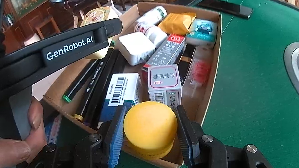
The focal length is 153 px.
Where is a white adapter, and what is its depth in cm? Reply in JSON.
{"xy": [136, 47], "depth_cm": 22.8}
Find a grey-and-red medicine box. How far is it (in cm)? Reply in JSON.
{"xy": [164, 85], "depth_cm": 15.3}
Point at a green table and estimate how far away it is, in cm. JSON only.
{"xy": [251, 85], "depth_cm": 19.0}
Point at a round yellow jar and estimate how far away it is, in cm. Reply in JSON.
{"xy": [150, 129], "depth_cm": 9.8}
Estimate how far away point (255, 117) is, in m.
0.156
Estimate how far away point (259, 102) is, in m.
0.168
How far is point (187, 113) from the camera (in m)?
0.175
